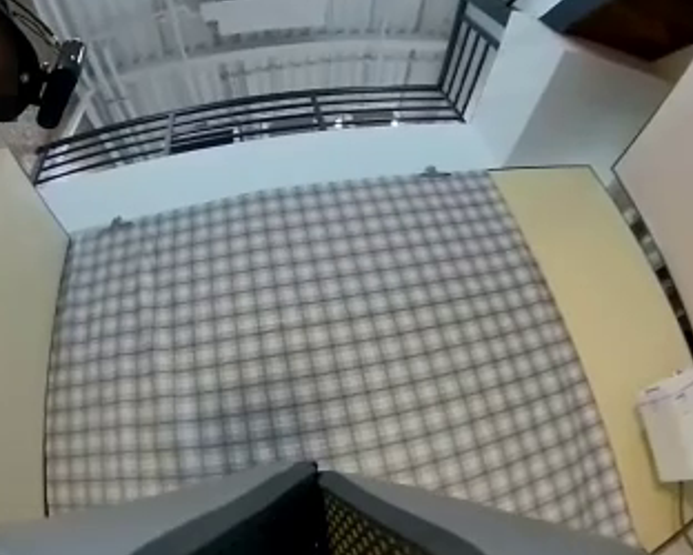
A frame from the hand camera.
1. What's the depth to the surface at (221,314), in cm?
108.0
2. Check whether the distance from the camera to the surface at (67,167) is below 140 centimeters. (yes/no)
no
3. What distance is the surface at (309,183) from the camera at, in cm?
140.0
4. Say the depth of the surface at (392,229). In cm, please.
131.0
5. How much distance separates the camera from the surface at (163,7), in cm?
326.8
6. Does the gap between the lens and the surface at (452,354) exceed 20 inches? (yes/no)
yes
